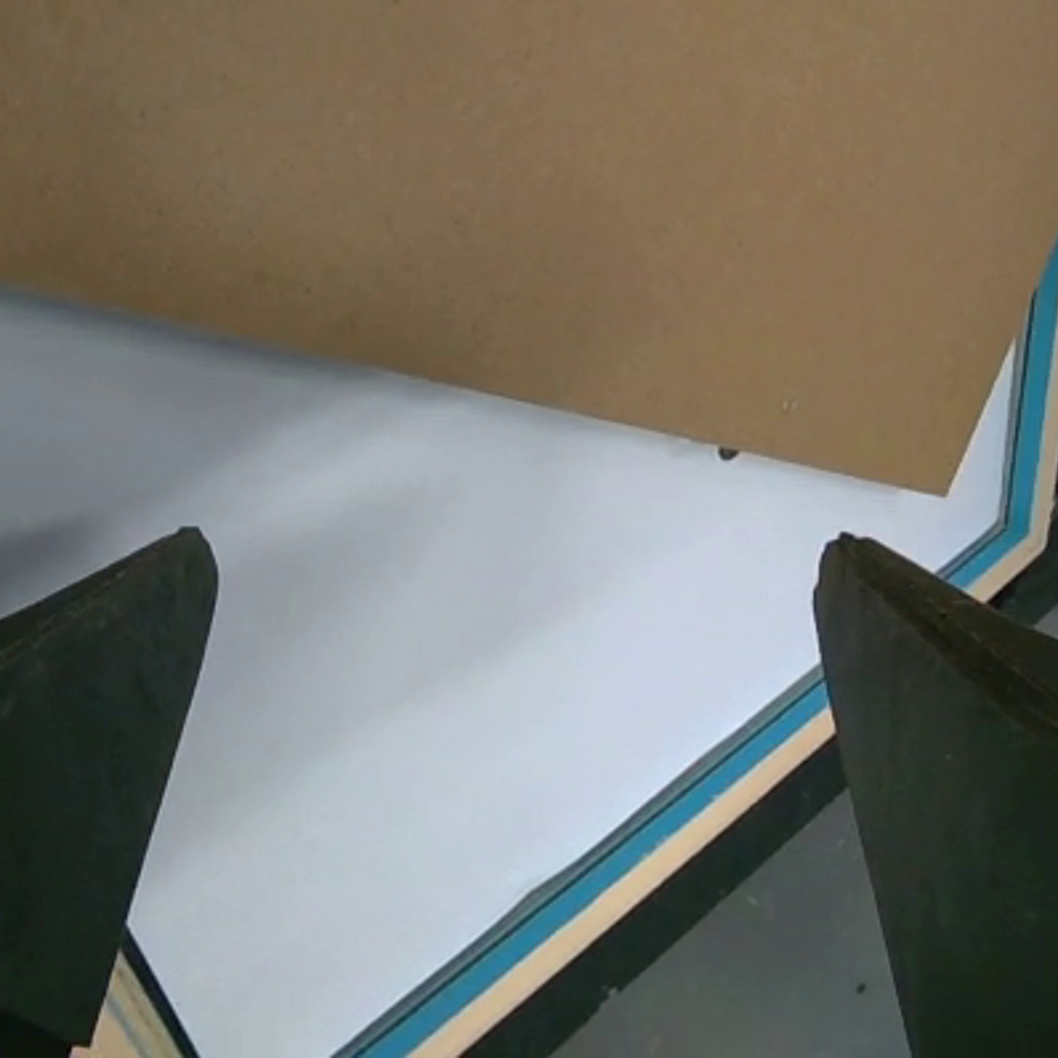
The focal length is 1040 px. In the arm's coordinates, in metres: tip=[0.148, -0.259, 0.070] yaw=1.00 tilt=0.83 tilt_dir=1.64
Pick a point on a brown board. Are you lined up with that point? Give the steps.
Brown board: at (671, 107)
Going straight down, the gripper lands at: (320, 439)
Offset right in the picture ≈ 0.065 m
Offset up in the picture ≈ 0.055 m
Picture right, in the arm's axes = (cos(yaw), sin(yaw)) = (cos(1.00), sin(1.00)) = (0.540, 0.841)
Picture up, in the arm's axes = (-sin(yaw), cos(yaw)) = (-0.841, 0.540)
Move = offset right × picture right + offset up × picture up = 0.065 × (0.540, 0.841) + 0.055 × (-0.841, 0.540) = (-0.011, 0.084) m
Goal = tip + move = (0.148, -0.259) + (-0.011, 0.084) = (0.137, -0.175) m
Distance to move = √((-0.011)² + 0.084²) = 0.085 m
Lined up (within 0.02 m)? 0.085 ≥ 0.02, so no
